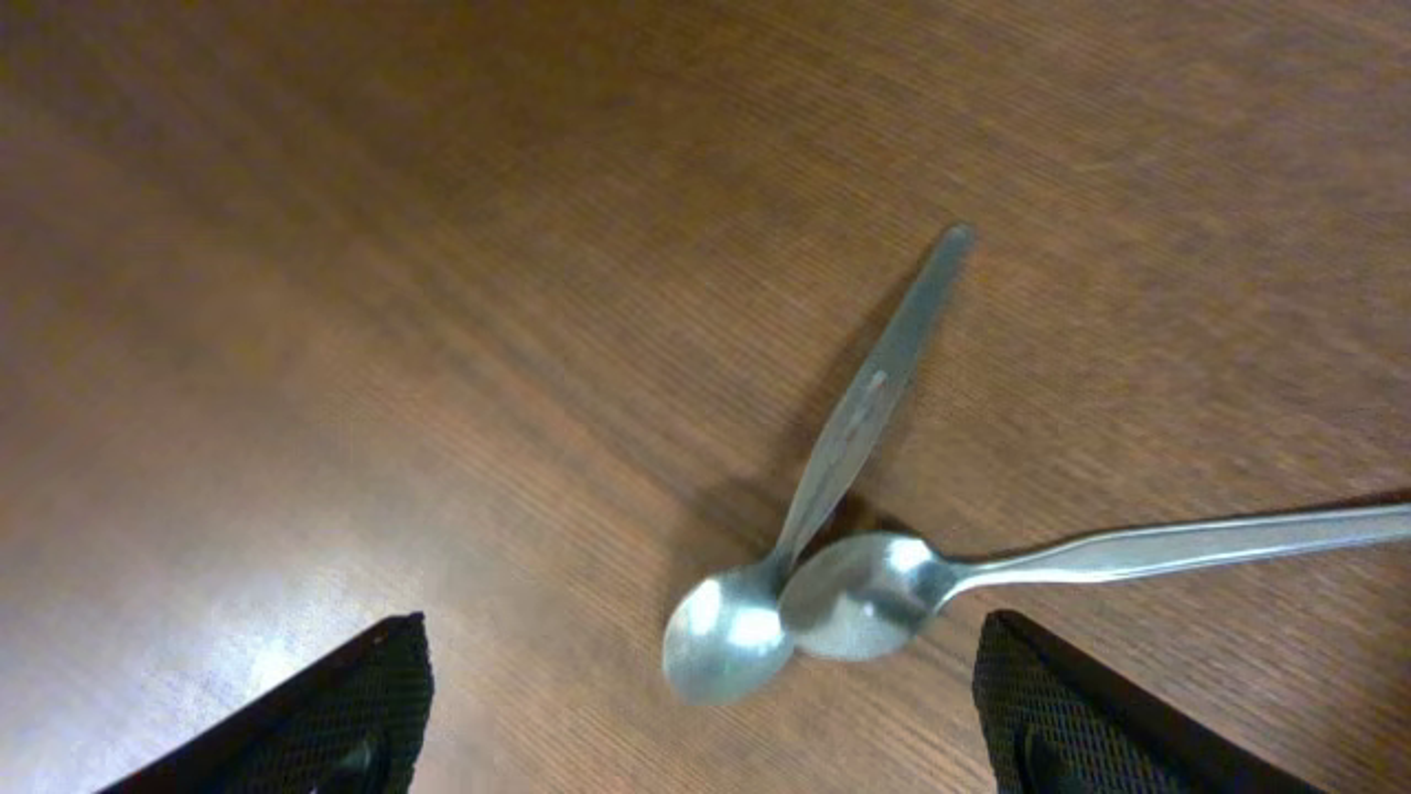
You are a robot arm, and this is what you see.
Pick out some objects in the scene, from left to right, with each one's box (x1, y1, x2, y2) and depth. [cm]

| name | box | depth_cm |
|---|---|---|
| silver metal spoon | [661, 225, 972, 704] | 17.7 |
| silver metal spoon | [780, 505, 1411, 659] | 16.5 |

